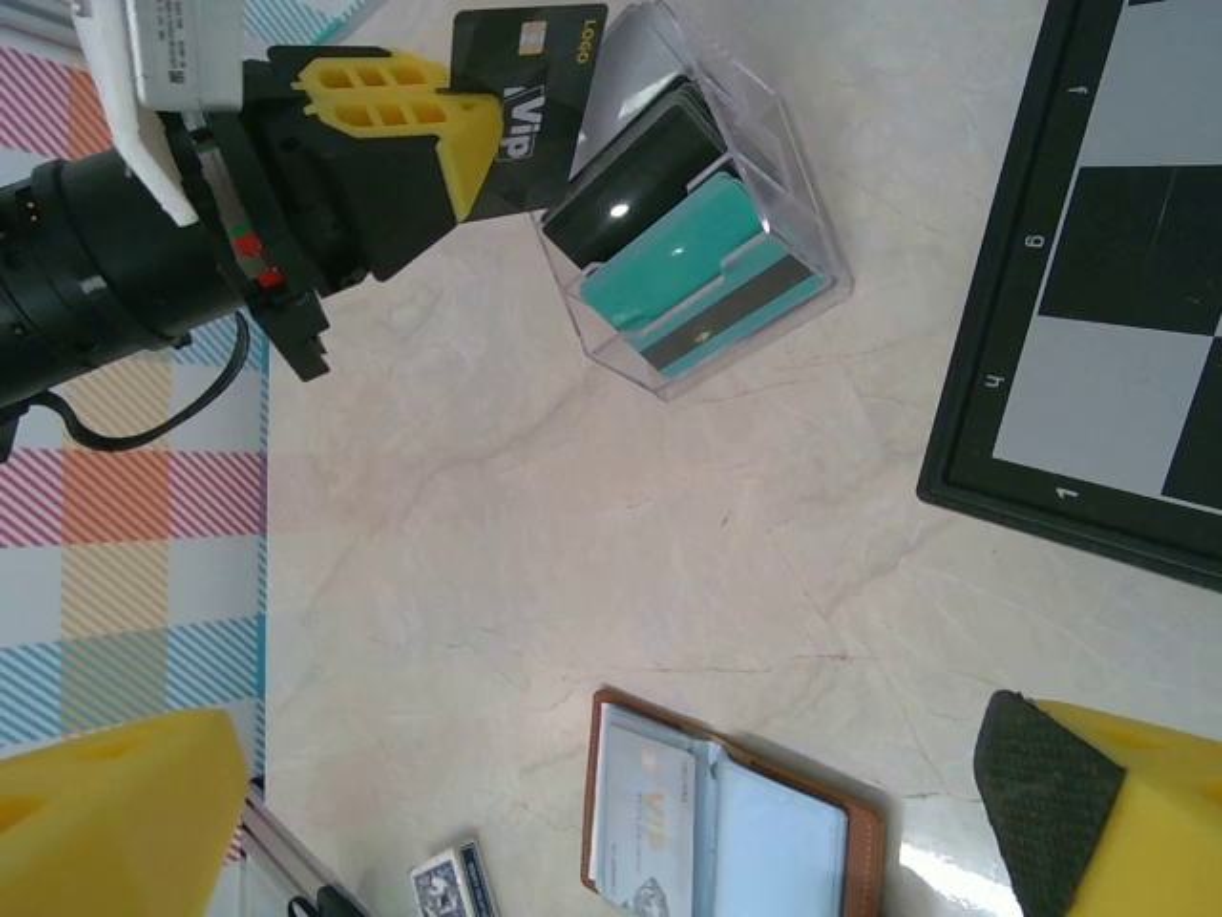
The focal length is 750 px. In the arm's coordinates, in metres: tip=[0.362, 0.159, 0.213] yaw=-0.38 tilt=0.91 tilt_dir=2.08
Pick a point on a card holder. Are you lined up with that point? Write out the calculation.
Card holder: pixel (863, 822)
Spot straight below the gripper: (1069, 596)
Error right in the image ≈ -0.069 m
Error up in the image ≈ -0.087 m
Image right, in the arm's axes = (cos(yaw), sin(yaw)) = (cos(-0.38), sin(-0.38)) = (0.929, -0.371)
Image up, in the arm's axes = (-sin(yaw), cos(yaw)) = (0.371, 0.929)
Move = error right · image right + error up · image up = -0.069 · (0.929, -0.371) + (-0.087) · (0.371, 0.929) = (-0.096, -0.055) m
Goal = tip + move = (0.362, 0.159) + (-0.096, -0.055) = (0.266, 0.104) m
Distance to move = √((-0.096)² + (-0.055)²) = 0.111 m
Lined up (within 0.02 m)? 0.111 ≥ 0.02, so no
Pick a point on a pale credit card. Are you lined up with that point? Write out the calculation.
Pale credit card: pixel (652, 774)
Spot straight below the gripper: (1069, 596)
Error right in the image ≈ -0.174 m
Error up in the image ≈ -0.093 m
Image right, in the arm's axes = (cos(yaw), sin(yaw)) = (cos(-0.38), sin(-0.38)) = (0.929, -0.371)
Image up, in the arm's axes = (-sin(yaw), cos(yaw)) = (0.371, 0.929)
Move = error right · image right + error up · image up = -0.174 · (0.929, -0.371) + (-0.093) · (0.371, 0.929) = (-0.196, -0.022) m
Goal = tip + move = (0.362, 0.159) + (-0.196, -0.022) = (0.166, 0.137) m
Distance to move = √((-0.196)² + (-0.022)²) = 0.197 m
Lined up (within 0.02 m)? 0.197 ≥ 0.02, so no
